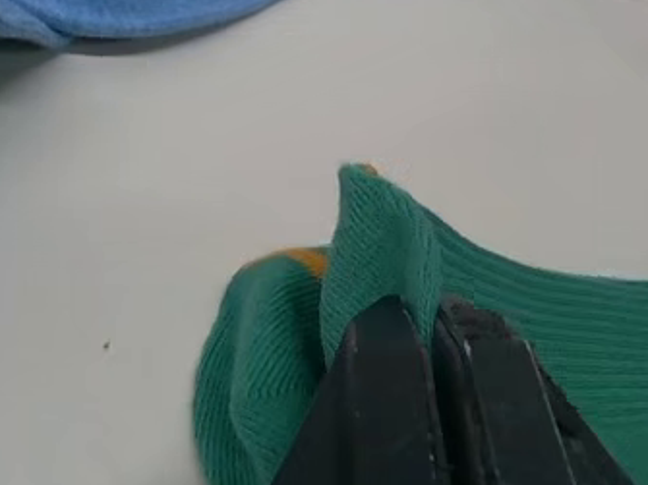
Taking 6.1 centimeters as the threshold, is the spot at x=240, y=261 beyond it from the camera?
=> yes
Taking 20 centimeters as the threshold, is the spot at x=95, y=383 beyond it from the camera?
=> no
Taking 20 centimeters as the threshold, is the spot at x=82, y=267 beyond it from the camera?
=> no
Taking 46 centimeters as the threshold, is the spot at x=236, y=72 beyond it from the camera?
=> no
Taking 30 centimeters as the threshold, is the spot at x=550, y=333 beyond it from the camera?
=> no
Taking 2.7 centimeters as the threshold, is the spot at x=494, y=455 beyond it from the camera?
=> yes
